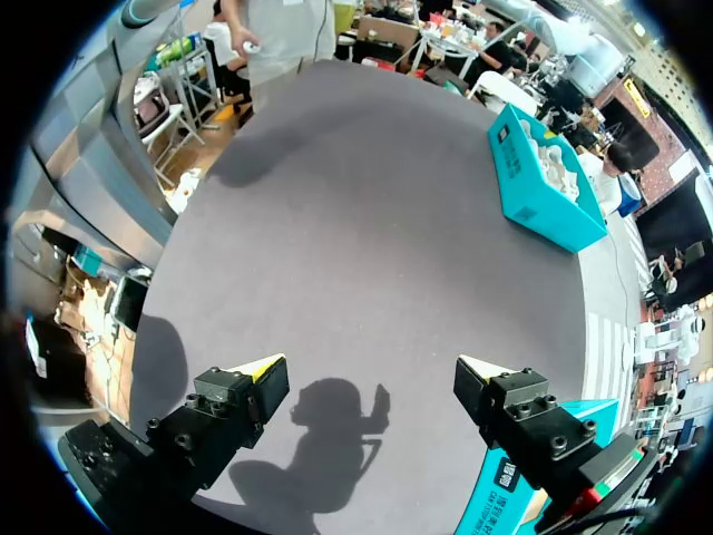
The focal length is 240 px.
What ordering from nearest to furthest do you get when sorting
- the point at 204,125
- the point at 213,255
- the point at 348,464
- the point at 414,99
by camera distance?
1. the point at 348,464
2. the point at 213,255
3. the point at 414,99
4. the point at 204,125

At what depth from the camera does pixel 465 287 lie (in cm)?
38.4

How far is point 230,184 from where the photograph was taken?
36.2 centimetres

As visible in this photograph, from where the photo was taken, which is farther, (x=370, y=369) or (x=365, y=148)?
(x=365, y=148)

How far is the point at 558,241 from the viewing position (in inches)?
18.53

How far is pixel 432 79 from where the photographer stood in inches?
62.61

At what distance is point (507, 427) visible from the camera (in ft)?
0.18

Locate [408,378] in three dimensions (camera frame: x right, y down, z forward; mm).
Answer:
(52, 152, 317)

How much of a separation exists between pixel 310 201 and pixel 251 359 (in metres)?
0.27

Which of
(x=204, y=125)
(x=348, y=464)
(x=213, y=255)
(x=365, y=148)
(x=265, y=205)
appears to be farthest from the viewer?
(x=204, y=125)

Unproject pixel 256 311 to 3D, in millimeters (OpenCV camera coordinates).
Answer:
(-166, 54, 306)

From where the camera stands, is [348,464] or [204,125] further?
[204,125]

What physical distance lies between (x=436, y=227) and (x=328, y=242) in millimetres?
196

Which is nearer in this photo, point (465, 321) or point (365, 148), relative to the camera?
point (465, 321)

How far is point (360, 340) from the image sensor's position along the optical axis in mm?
323

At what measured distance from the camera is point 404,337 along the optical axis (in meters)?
0.34

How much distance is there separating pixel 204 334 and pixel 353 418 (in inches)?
9.84

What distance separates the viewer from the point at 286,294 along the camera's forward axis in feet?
1.06

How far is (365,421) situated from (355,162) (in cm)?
45.6

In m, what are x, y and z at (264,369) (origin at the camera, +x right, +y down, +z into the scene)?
(-0.047, 0.042, 0.089)

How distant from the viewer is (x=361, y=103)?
0.51 meters

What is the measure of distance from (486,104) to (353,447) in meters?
3.37

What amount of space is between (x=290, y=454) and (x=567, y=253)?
2.541ft
